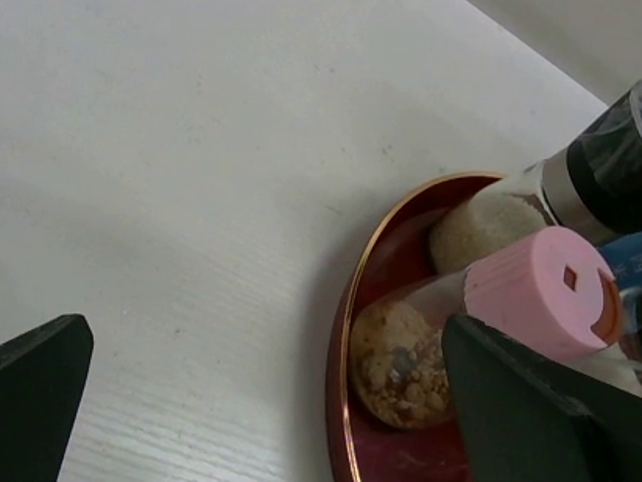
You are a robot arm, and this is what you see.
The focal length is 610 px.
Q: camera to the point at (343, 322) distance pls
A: 26.7 centimeters
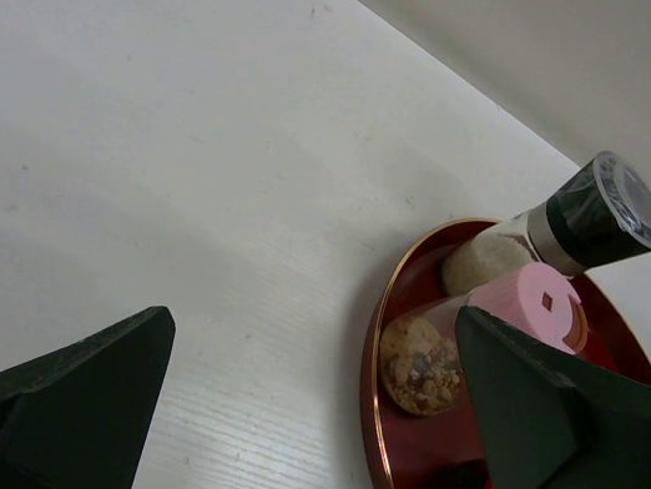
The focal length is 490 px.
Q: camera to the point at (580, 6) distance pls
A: 47.3 centimeters
